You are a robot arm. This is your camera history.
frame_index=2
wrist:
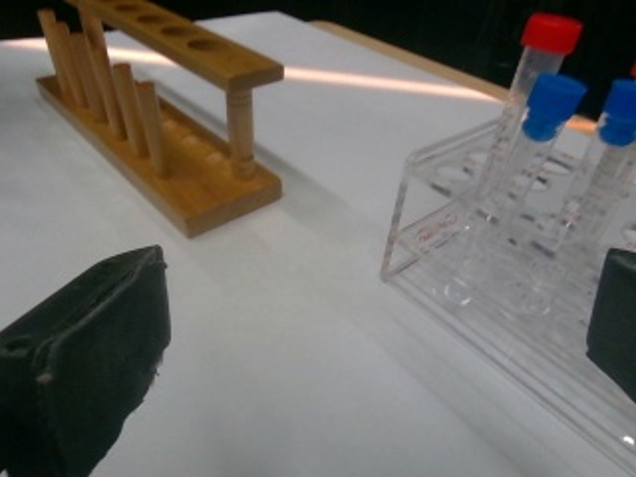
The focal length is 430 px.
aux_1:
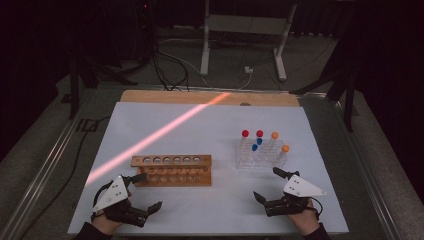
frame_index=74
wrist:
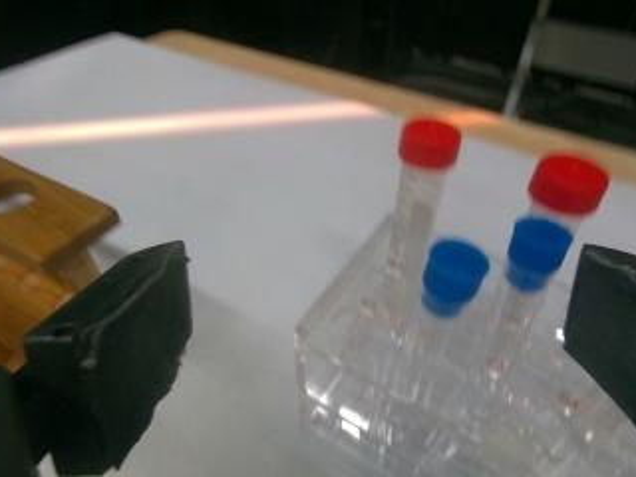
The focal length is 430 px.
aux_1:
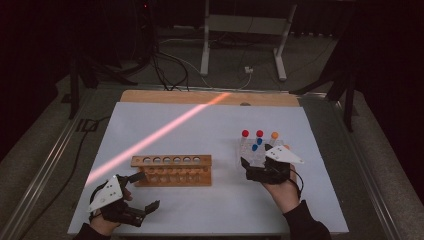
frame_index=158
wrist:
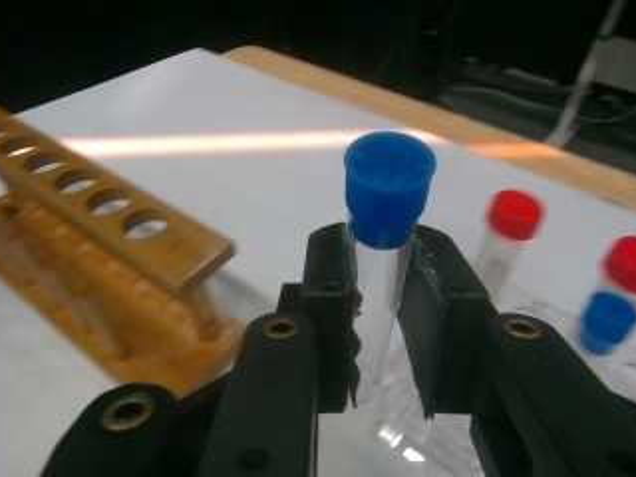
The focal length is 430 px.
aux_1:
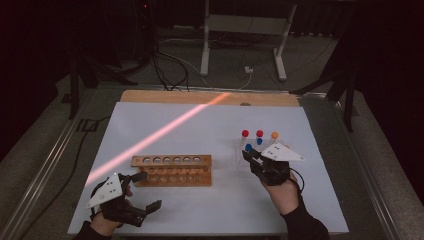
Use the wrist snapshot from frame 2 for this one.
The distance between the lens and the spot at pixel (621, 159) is 6.2 inches.
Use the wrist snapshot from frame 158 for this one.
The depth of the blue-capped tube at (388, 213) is 2.6 inches.
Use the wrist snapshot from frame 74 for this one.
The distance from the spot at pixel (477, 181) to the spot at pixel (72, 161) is 12.9 inches.
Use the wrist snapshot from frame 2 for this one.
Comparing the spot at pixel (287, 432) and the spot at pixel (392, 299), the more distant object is the spot at pixel (392, 299).
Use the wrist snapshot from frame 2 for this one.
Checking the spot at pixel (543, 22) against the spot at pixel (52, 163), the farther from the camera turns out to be the spot at pixel (52, 163).
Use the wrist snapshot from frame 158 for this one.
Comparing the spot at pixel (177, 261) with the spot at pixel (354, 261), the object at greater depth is the spot at pixel (177, 261).
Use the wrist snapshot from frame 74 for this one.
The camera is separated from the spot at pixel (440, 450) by 6.9 inches.
